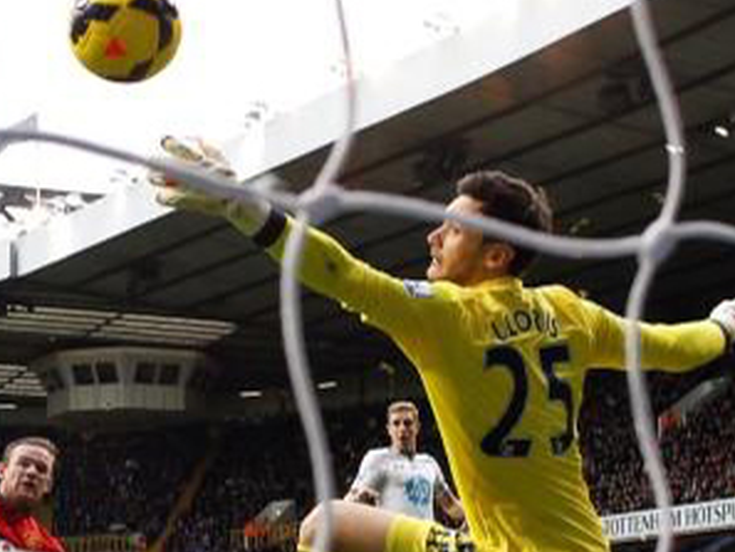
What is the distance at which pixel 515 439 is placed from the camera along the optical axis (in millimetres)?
4978

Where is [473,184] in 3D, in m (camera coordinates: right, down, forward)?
(0.29, -0.25, 5.16)

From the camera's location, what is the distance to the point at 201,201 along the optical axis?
4050mm

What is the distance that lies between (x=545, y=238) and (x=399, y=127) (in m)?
19.1

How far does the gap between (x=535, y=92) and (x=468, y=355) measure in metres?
17.2

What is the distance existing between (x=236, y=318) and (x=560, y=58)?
15.3m

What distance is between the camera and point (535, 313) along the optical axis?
5066 mm

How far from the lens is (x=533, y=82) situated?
21503mm

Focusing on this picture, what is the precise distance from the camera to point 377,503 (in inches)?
421

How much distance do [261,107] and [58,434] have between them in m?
19.3

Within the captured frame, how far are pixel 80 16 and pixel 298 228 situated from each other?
3.01 metres

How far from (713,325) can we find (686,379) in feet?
92.6

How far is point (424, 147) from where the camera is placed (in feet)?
78.8

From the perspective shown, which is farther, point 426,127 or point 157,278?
point 157,278

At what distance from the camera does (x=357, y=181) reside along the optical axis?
26.1 m

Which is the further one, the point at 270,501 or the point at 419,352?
the point at 270,501

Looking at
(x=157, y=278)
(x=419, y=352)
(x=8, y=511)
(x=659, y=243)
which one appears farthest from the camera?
(x=157, y=278)

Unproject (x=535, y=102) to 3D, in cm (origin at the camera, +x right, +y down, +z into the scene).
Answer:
(198, -205, 2228)

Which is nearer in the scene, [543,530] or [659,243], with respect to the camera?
[659,243]

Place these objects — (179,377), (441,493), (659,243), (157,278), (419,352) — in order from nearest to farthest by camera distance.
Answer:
(659,243) < (419,352) < (441,493) < (157,278) < (179,377)

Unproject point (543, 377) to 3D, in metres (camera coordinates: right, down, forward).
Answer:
(0.47, 0.27, 5.04)

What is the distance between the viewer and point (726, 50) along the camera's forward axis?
2028cm

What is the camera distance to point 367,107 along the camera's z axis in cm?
2287
